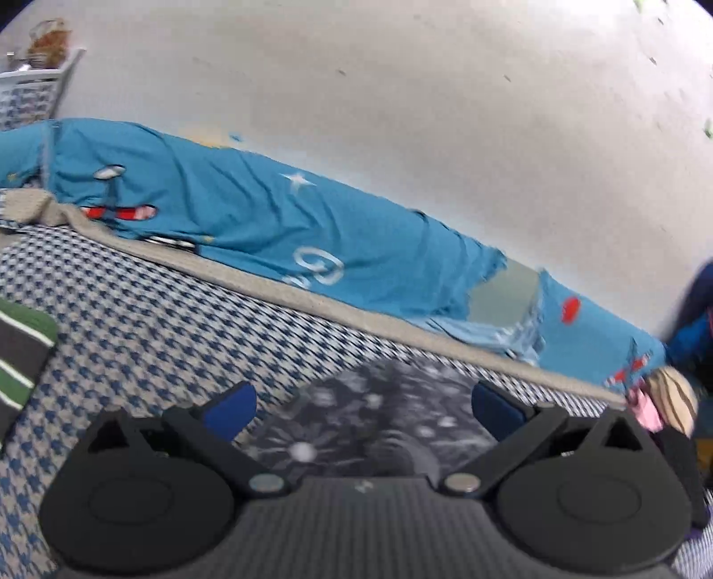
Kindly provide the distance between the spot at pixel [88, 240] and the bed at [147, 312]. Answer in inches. 8.4 inches
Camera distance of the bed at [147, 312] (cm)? 33.2 centimetres
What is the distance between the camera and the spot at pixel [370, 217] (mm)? 478 millimetres
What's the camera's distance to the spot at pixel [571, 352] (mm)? 579 millimetres
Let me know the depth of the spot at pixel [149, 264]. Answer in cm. 40.8 centimetres
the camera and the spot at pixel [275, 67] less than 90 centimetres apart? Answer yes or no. yes
